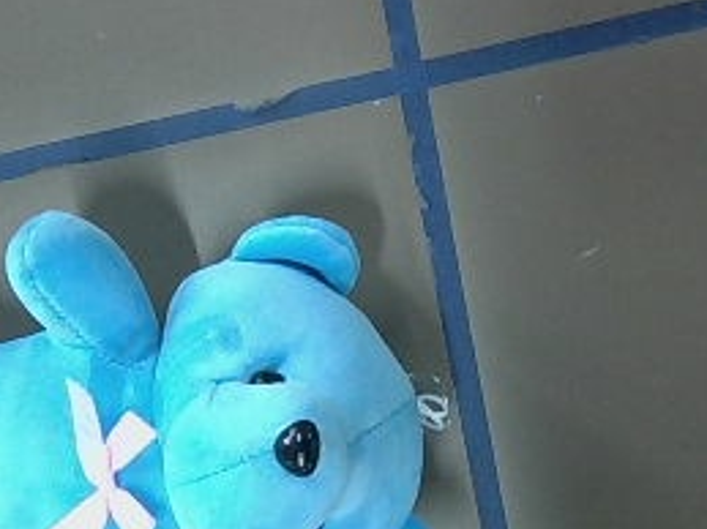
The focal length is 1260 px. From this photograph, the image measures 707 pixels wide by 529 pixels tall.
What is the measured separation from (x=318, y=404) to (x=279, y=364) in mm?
20

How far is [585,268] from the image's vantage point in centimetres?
45.4

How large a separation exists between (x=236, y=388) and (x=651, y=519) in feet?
0.549

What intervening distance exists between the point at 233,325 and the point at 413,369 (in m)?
0.083

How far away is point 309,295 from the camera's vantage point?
42.0cm

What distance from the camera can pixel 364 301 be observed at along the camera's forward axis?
0.459 m

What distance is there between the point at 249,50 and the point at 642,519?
22.1 cm

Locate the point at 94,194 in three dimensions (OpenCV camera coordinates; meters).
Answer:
(-0.095, -0.025, 0.465)

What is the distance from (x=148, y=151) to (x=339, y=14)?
84 millimetres

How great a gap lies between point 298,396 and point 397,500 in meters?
0.054

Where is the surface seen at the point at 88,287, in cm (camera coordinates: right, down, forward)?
(-8.6, 0.8, 40.8)

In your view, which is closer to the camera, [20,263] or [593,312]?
[20,263]

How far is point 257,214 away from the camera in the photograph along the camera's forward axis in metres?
0.461

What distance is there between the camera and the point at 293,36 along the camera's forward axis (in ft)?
1.501

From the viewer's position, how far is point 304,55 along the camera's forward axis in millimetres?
458

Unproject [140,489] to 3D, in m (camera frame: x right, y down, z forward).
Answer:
(-0.070, 0.074, 0.411)

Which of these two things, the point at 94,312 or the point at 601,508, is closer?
the point at 94,312

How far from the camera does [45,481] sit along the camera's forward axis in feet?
1.354

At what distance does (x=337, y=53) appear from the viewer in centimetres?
45.7

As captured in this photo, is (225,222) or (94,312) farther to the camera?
(225,222)

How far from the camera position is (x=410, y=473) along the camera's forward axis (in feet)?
1.394
